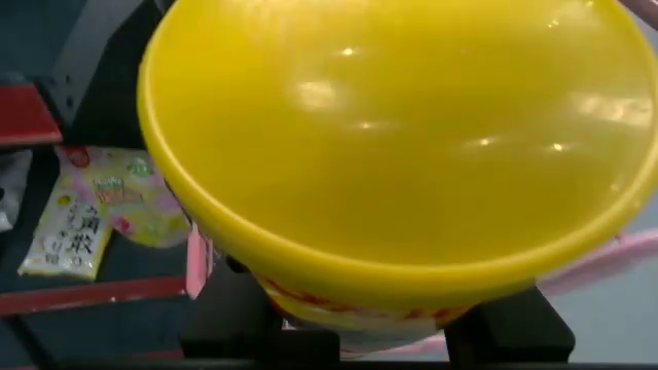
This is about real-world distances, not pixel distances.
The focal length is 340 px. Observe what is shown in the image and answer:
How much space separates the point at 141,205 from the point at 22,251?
283mm

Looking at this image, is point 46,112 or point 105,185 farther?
point 105,185

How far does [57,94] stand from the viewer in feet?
0.810

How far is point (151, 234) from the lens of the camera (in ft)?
1.899

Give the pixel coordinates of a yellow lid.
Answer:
(400, 134)

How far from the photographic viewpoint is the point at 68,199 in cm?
63.5

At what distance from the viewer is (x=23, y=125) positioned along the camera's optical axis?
253 millimetres

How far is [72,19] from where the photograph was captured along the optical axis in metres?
0.274

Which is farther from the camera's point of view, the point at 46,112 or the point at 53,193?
the point at 53,193

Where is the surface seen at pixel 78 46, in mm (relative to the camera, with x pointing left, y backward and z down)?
(195, -266, -110)

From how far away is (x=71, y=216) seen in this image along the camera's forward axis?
0.618 m

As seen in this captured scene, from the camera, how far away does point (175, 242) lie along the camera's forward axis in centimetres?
60.6

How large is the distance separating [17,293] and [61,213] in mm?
143

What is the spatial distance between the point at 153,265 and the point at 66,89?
1.360ft

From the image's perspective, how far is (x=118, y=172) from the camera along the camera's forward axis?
19.63 inches

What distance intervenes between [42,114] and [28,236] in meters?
0.528

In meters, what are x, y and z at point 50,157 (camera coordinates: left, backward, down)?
(0.585, -0.720, -0.061)

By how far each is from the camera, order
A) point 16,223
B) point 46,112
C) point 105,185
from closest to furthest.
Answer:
point 46,112
point 105,185
point 16,223
